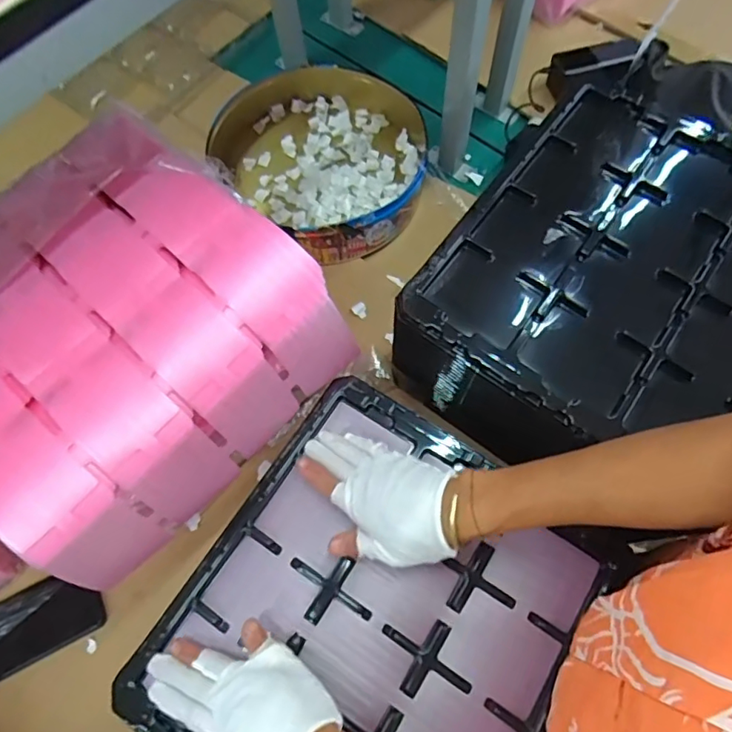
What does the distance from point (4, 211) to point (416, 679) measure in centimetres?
56.7

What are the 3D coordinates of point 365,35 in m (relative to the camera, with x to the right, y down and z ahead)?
(-0.001, -0.563, 0.920)

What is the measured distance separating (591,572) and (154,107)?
2.913 ft

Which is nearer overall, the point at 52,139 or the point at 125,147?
the point at 125,147

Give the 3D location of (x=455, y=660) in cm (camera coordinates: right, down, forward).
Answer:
(8.0, 26.4, 48.4)

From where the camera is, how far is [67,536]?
1.364 ft

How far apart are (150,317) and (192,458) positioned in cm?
12.7

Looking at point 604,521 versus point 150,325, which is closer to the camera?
point 604,521

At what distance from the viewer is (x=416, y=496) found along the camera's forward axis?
457 millimetres

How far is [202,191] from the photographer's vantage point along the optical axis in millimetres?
498

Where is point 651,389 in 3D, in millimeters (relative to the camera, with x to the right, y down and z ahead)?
(260, 21, 491)

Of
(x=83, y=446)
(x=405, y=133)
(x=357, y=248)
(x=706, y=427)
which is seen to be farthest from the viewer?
(x=405, y=133)

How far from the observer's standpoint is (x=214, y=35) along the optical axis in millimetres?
935

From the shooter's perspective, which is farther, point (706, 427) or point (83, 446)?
point (83, 446)

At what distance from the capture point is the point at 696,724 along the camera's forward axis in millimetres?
235

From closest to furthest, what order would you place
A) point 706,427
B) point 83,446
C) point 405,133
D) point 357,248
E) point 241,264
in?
1. point 706,427
2. point 83,446
3. point 241,264
4. point 357,248
5. point 405,133

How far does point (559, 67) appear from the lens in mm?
798

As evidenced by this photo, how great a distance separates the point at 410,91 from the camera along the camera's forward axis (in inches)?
34.80

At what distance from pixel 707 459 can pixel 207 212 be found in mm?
441

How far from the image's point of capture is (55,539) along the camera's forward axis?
0.412 metres

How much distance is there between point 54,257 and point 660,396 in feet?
1.842

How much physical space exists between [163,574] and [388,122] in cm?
70.0

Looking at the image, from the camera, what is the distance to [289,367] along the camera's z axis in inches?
19.63
